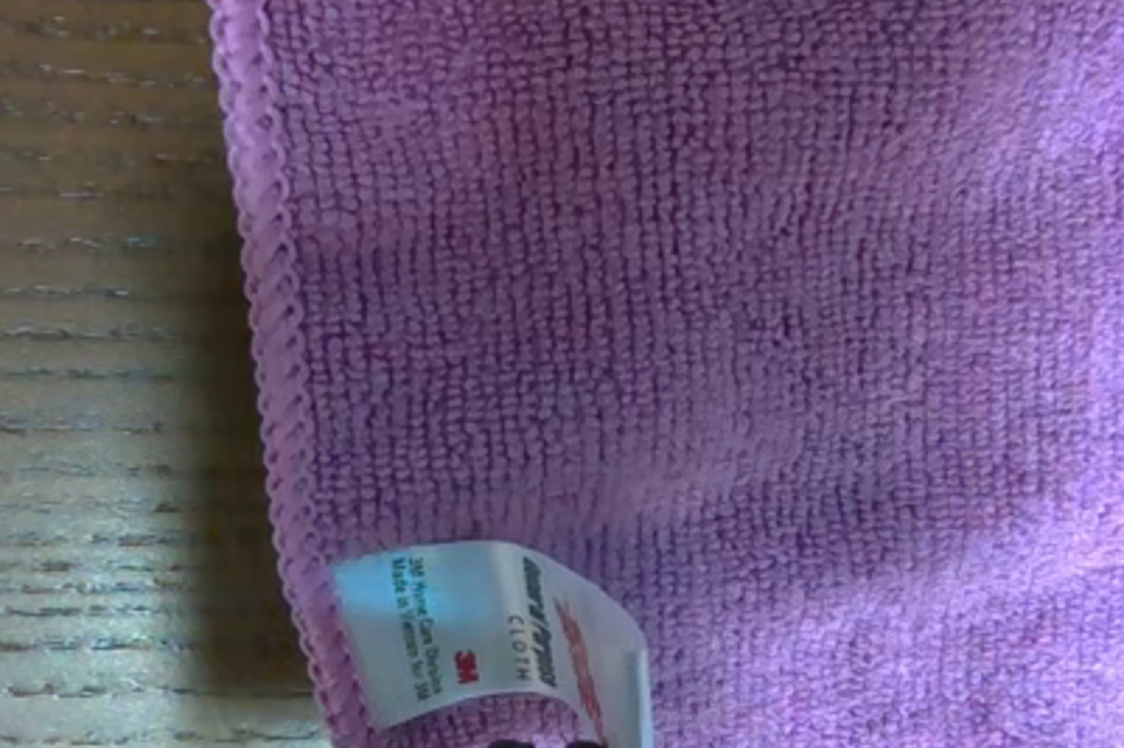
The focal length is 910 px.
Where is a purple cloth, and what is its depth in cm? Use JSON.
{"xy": [833, 289], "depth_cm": 9.3}
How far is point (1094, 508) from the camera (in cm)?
10.3
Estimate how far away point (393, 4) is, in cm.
8.2
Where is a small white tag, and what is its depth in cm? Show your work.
Pixel: (480, 620)
Opposite edges: (341, 606), (648, 692)
Apparent size = √((648 - 341)² + (692 - 606)²) = 319 px
Physical size ≈ 3.4 cm
Depth = focal length × physical size / apparent size = 910 × 3.4 / 319 = 9.7 cm
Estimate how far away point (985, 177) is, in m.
0.093
